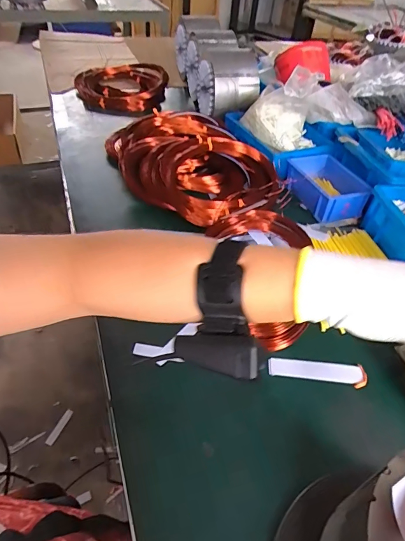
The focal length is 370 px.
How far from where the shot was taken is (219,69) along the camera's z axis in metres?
0.81

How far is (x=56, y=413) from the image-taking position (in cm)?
119.7

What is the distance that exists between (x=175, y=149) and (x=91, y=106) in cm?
43.1

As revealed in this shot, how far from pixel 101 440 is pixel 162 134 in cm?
90.6

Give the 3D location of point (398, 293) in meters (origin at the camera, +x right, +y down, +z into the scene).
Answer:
(0.126, 0.015, 0.239)

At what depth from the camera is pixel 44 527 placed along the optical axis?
384mm

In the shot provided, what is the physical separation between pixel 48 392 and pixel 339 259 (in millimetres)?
1224

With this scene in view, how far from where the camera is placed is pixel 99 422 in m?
1.16

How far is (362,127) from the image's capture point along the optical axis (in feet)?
2.43

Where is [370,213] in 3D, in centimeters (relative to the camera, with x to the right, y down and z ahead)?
(27.9, -9.5, 61.8)

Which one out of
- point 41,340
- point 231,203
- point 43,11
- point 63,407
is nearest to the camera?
point 231,203

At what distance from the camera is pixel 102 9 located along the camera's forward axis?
64.86 inches

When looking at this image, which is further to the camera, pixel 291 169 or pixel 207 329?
pixel 291 169

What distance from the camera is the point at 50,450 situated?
1.10 meters

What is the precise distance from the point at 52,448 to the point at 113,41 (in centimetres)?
139.9

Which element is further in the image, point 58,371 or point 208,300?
point 58,371

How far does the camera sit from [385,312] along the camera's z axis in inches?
9.43

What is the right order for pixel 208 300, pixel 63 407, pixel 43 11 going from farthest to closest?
1. pixel 43 11
2. pixel 63 407
3. pixel 208 300

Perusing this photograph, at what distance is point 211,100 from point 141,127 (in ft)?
0.62

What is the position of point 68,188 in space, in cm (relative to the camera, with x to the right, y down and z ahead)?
(-24.6, -15.0, 68.1)

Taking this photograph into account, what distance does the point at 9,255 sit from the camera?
11.06 inches

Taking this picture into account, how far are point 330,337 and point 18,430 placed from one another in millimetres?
1072

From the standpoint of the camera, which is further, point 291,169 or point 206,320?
point 291,169
